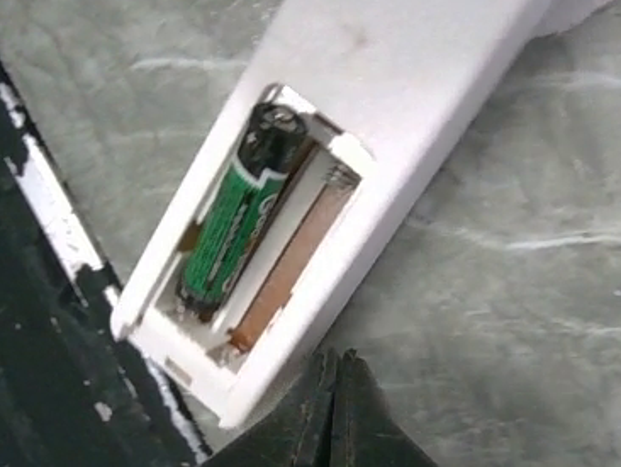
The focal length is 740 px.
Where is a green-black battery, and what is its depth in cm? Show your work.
Position in the image: (275, 131)
Edge pixels: (214, 199), (267, 223)
Size in the image = sqrt((267 - 214)^2 + (223 - 199)^2) = 58 px
Actual size: about 1.0 cm
Depth = focal length * actual size / size in the image = 740 * 1.0 / 58 = 12.8 cm
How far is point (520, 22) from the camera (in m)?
0.112
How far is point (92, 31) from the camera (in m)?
0.160
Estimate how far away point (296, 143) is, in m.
0.128
